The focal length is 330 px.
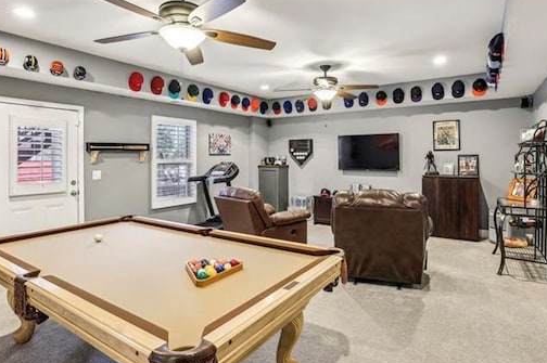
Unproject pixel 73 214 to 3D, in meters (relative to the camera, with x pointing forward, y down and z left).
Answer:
(4.56, 0.43, 2.68)

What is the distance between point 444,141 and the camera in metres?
6.01

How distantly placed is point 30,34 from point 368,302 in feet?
14.7

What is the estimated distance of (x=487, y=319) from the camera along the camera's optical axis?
2874mm

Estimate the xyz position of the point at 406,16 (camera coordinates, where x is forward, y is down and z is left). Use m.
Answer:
(3.07, -1.58, -1.27)

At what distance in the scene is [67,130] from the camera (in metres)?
4.45

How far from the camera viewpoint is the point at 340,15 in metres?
3.07

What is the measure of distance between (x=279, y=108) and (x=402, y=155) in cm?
280

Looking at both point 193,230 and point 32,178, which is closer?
point 193,230

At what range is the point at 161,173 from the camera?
5.72 meters

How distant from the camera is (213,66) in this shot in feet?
16.2

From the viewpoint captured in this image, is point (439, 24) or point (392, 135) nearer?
point (439, 24)

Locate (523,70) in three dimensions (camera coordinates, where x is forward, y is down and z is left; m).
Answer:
(3.84, -1.33, -3.01)

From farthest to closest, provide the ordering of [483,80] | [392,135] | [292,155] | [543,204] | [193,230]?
[292,155], [392,135], [483,80], [543,204], [193,230]

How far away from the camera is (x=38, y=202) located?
13.9ft

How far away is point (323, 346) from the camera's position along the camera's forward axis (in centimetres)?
252

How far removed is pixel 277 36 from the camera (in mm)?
3620

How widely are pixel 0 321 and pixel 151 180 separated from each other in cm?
280

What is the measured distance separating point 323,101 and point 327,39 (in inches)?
54.7

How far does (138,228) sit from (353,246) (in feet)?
7.21

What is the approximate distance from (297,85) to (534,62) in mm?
3572

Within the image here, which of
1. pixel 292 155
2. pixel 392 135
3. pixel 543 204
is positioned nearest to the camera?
pixel 543 204

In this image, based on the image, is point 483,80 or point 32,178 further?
point 483,80
